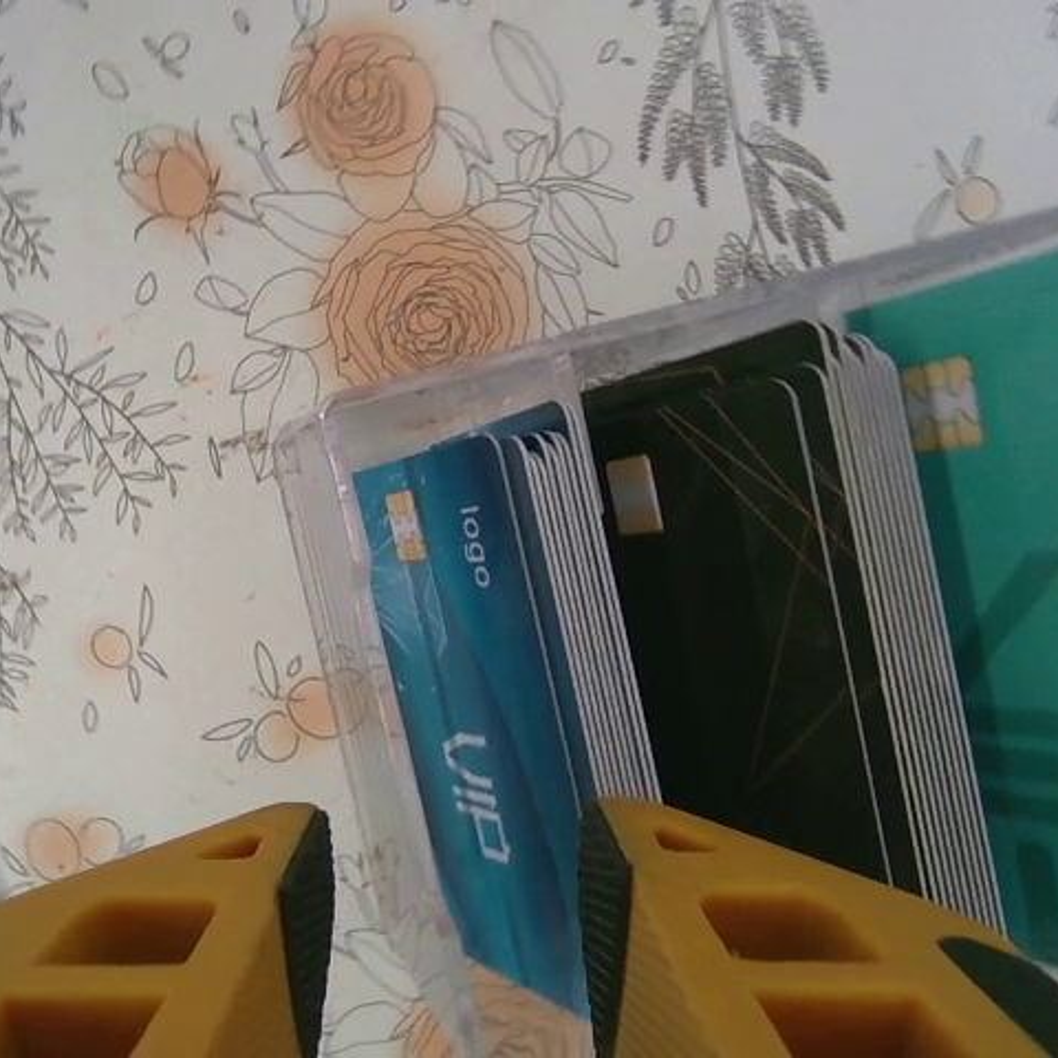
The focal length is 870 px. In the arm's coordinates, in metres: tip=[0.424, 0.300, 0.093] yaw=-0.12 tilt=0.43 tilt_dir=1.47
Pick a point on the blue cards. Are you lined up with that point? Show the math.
Blue cards: at (483, 664)
Going straight down, the gripper lands at: (459, 746)
Offset right in the picture ≈ 0.003 m
Offset up in the picture ≈ 0.014 m
Picture right, in the arm's axes = (cos(yaw), sin(yaw)) = (cos(-0.12), sin(-0.12)) = (0.993, -0.120)
Picture up, in the arm's axes = (-sin(yaw), cos(yaw)) = (0.120, 0.993)
Move = offset right × picture right + offset up × picture up = 0.003 × (0.993, -0.120) + 0.014 × (0.120, 0.993) = (0.005, 0.014) m
New position = tip + move = (0.424, 0.300) + (0.005, 0.014) = (0.429, 0.314) m
Distance to move = √(0.005² + 0.014²) = 0.015 m
Lined up (within 0.02 m)? 0.015 < 0.02, so yes
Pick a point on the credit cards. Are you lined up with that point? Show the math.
Credit cards: at (737, 620)
Going straight down, the gripper lands at: (459, 746)
Offset right in the picture ≈ 0.036 m
Offset up in the picture ≈ 0.020 m
Picture right, in the arm's axes = (cos(yaw), sin(yaw)) = (cos(-0.12), sin(-0.12)) = (0.993, -0.120)
Picture up, in the arm's axes = (-sin(yaw), cos(yaw)) = (0.120, 0.993)
Move = offset right × picture right + offset up × picture up = 0.036 × (0.993, -0.120) + 0.020 × (0.120, 0.993) = (0.038, 0.016) m
New position = tip + move = (0.424, 0.300) + (0.038, 0.016) = (0.462, 0.316) m
Distance to move = √(0.038² + 0.016²) = 0.041 m
Lined up (within 0.02 m)? 0.041 ≥ 0.02, so no
